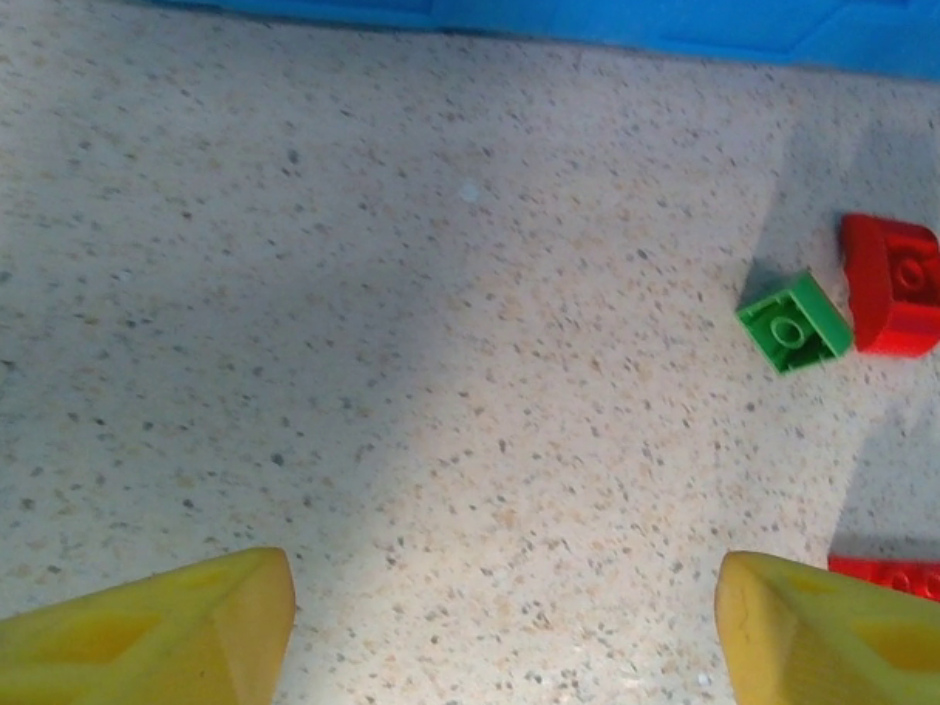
Q: To centre the red lego at <899, 289> in a zoomed-in view, which direction should the view window pan, right or left? Return JSON.
A: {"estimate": "right"}
Q: Suppose another picture is butted against this photo's left edge. Is the green lego at <795, 325> nearer that shared border than the opposite edge? Return JSON.
A: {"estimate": "no"}
